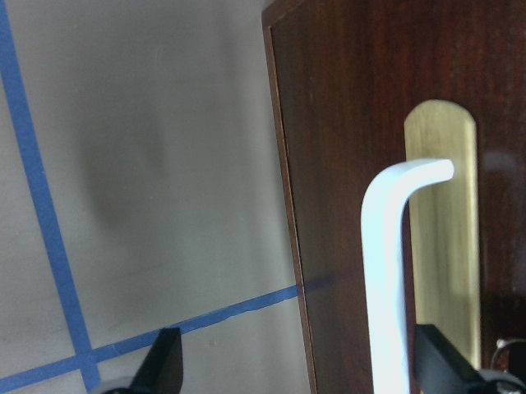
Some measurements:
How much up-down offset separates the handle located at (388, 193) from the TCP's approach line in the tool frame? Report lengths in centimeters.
Move 6.3 centimetres up.
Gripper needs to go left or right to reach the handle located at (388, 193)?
Right, that's it.
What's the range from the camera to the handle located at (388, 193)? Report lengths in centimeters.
Roughly 12.7 centimetres.
